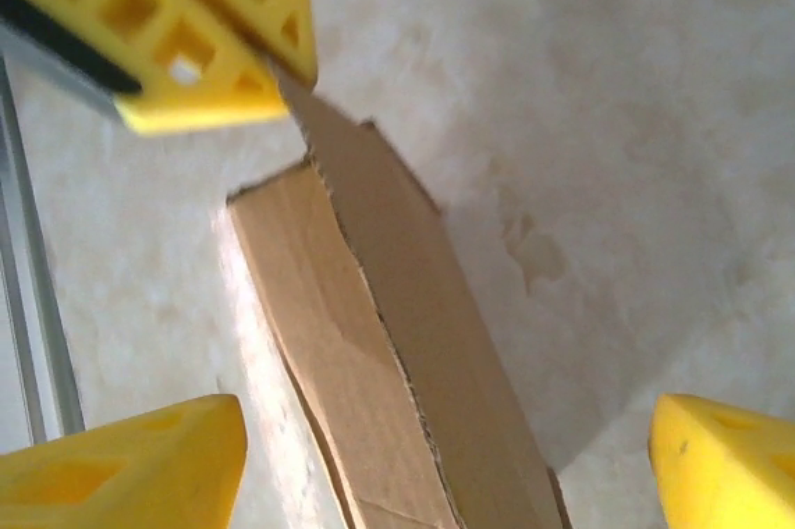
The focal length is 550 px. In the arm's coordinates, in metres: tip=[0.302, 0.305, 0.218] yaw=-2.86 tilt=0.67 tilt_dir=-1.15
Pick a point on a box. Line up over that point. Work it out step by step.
Box: at (432, 454)
Where the gripper would land: (471, 387)
Offset right in the picture ≈ -0.008 m
Offset up in the picture ≈ -0.014 m
Picture right, in the arm's axes = (cos(yaw), sin(yaw)) = (cos(-2.86), sin(-2.86)) = (-0.961, -0.278)
Picture up, in the arm's axes = (-sin(yaw), cos(yaw)) = (0.278, -0.961)
Move = offset right × picture right + offset up × picture up = -0.008 × (-0.961, -0.278) + (-0.014) × (0.278, -0.961) = (0.004, 0.016) m
Goal = tip + move = (0.302, 0.305) + (0.004, 0.016) = (0.306, 0.321) m
Distance to move = √(0.004² + 0.016²) = 0.016 m
Lined up before moving (within 0.02 m)? 0.016 < 0.02, so yes
